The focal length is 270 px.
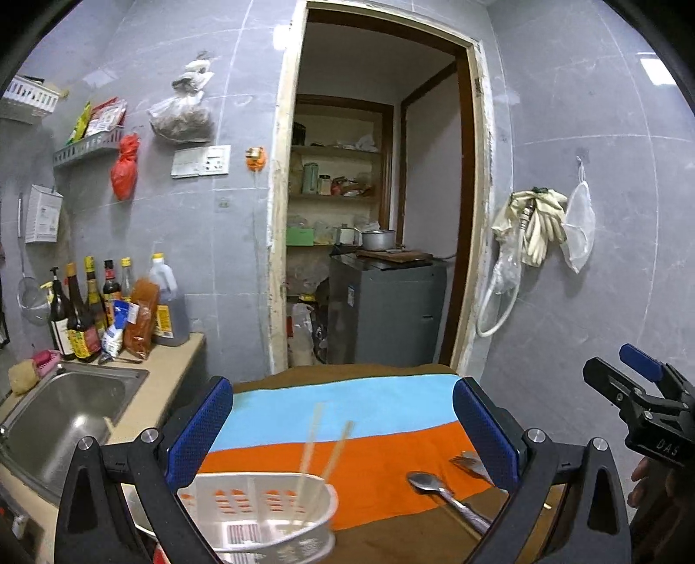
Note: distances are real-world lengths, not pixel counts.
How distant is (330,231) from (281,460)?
73.24 inches

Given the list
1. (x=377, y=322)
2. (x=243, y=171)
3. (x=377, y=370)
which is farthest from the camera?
(x=377, y=322)

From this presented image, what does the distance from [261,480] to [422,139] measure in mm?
1864

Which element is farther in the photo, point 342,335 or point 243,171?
point 342,335

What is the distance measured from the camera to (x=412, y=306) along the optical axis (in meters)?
1.300

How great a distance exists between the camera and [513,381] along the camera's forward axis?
842 millimetres

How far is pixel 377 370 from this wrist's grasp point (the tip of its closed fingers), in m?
0.461

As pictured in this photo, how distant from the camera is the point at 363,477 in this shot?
31.4 centimetres

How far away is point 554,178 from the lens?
60.1 cm

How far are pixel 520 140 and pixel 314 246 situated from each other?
1606 mm

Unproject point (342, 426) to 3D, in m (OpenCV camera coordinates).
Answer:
(-0.002, 0.205, 0.410)

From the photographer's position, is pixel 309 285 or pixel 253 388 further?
pixel 309 285

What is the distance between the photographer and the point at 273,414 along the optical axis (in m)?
0.422

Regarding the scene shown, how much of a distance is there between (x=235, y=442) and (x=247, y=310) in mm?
460

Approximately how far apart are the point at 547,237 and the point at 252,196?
0.905 m

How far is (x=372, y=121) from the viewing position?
1.859 m

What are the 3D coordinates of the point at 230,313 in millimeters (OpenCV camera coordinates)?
(-334, 34, 739)

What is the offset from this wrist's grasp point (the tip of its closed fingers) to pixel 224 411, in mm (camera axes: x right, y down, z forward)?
(-49, 10, -34)

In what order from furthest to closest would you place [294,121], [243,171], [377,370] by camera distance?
[294,121] > [243,171] > [377,370]

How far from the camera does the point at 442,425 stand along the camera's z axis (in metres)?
0.420

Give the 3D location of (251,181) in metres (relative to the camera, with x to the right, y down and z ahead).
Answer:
(-0.251, -0.329, 0.646)

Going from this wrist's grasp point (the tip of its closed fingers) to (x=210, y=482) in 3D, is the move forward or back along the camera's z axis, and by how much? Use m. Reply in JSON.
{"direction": "forward", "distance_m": 0.050}

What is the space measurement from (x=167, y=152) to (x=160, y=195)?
131mm

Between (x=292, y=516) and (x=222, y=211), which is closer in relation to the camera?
(x=292, y=516)

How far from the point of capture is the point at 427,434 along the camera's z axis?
15.69 inches

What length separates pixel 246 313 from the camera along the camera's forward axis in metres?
0.752

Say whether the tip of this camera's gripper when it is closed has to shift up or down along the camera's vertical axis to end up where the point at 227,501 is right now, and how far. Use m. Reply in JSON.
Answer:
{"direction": "down", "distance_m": 0.165}
